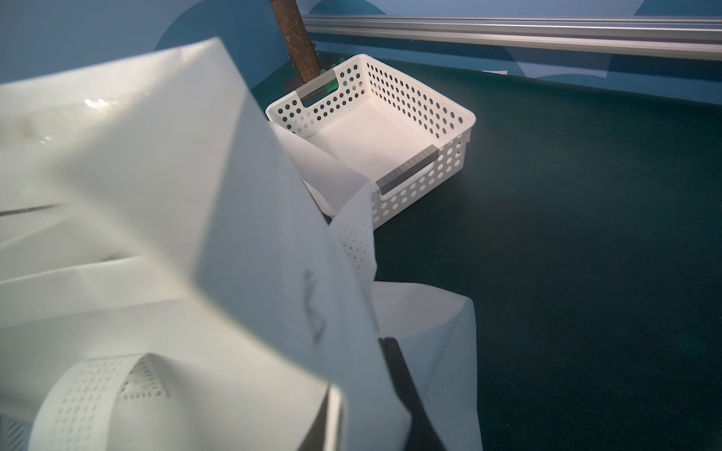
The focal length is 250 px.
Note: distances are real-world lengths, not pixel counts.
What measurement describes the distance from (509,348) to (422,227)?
0.152m

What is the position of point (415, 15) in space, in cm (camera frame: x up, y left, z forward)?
(39.3, -11.6, 53.6)

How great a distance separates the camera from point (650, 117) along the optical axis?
33.5 cm

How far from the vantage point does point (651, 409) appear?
19.0 centimetres

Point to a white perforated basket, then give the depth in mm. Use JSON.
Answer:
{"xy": [441, 100], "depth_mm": 341}

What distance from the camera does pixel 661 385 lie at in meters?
0.196

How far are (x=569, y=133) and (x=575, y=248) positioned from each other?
177 mm

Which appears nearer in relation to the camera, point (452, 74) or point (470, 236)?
point (470, 236)

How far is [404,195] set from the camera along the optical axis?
325 millimetres

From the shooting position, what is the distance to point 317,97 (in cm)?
51.3

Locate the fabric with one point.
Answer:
(156, 156)

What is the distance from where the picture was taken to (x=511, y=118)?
404 millimetres

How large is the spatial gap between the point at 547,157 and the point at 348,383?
1.282 ft

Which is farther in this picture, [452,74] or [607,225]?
[452,74]

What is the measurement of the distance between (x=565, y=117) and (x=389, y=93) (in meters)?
0.274

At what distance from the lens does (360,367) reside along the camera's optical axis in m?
0.077

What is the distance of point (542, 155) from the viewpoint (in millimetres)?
347

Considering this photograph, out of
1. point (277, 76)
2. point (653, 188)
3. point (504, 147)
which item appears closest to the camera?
point (653, 188)

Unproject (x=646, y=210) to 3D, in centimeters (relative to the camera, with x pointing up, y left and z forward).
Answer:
(0.4, -30.6, 27.0)
